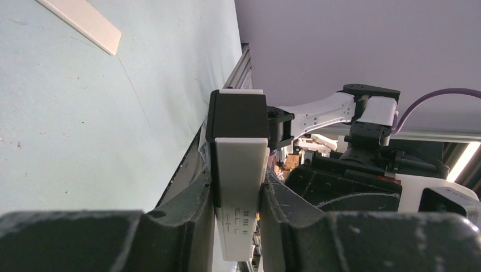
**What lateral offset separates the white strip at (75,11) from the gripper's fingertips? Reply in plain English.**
Lining my fingers up with the white strip at (75,11) takes a sideways move of 13.9 cm to the left.

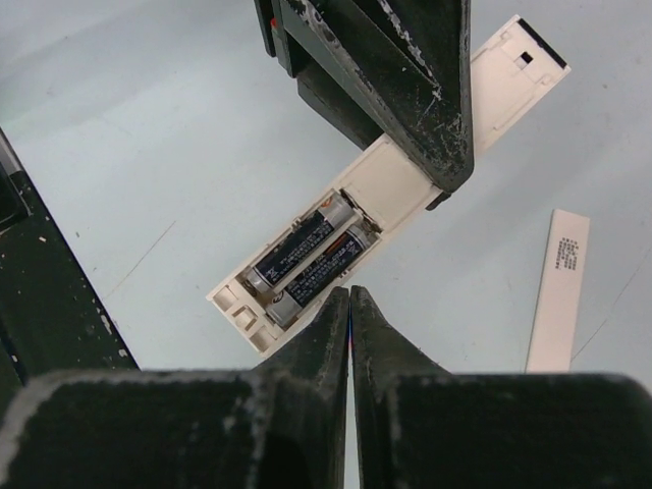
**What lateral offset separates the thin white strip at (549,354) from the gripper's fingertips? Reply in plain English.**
Lining my fingers up with the thin white strip at (549,354) takes a sideways move of 13.9 cm to the right.

